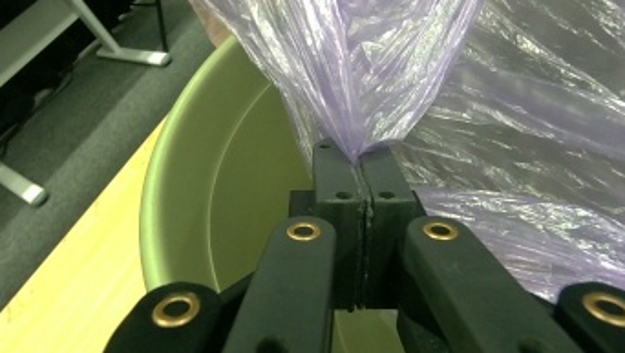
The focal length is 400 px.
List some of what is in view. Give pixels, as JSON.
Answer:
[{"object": "bag", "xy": [479, 83]}]

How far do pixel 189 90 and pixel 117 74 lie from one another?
1.947 metres

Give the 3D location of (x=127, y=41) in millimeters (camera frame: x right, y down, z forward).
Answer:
(-933, -681, 1975)

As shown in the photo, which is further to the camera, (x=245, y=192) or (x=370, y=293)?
(x=245, y=192)

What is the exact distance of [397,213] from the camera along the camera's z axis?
0.088m

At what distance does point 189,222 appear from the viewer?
151 millimetres

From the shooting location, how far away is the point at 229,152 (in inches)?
7.00

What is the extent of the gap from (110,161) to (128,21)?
1000mm

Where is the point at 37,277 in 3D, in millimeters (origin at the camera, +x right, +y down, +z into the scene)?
(-276, 101, 400)

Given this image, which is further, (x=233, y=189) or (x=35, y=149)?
(x=35, y=149)

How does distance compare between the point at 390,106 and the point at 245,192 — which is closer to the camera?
the point at 390,106

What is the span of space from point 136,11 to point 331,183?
7.957 ft

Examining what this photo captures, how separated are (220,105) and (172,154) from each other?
0.034 meters

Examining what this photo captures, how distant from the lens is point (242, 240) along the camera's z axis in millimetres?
171

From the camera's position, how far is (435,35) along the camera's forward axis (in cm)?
13.5

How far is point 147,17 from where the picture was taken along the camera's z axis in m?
2.061

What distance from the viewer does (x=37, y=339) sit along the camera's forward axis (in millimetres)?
358

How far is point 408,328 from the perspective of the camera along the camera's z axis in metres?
0.080
